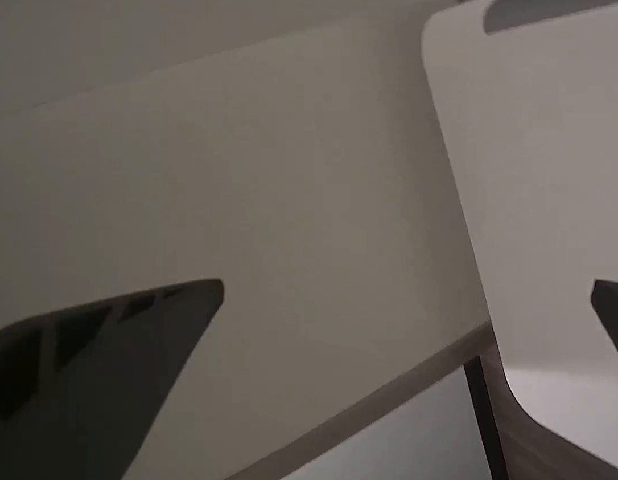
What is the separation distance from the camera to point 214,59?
1.790 feet

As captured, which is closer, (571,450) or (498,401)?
(571,450)

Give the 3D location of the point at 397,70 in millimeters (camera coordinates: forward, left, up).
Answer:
(623, -100, 193)

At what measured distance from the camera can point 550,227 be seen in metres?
0.471

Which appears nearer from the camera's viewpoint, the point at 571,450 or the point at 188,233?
the point at 188,233

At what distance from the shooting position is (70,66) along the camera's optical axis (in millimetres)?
251

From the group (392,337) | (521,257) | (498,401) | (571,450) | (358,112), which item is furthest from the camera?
(498,401)

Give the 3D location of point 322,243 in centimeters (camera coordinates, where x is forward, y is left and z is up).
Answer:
(63.5, -1.4, -0.8)

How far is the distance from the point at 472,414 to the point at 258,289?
2.515 metres

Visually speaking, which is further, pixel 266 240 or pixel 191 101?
pixel 266 240

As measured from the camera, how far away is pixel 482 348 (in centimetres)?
75.5

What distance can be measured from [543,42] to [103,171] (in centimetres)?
40.8

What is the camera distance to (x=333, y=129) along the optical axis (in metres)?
0.609

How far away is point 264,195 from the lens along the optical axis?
597 millimetres

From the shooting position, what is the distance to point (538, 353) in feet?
1.869

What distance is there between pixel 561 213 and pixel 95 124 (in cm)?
42.8

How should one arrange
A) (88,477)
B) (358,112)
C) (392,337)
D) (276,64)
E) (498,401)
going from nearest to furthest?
(88,477) < (276,64) < (358,112) < (392,337) < (498,401)

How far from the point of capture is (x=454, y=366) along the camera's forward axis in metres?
0.742

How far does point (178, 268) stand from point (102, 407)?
19.84 inches

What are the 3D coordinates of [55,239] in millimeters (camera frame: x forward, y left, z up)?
(530, 233, -3)

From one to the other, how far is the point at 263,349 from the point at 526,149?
355 mm

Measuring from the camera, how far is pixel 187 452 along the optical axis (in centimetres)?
62.4

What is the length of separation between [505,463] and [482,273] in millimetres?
2824
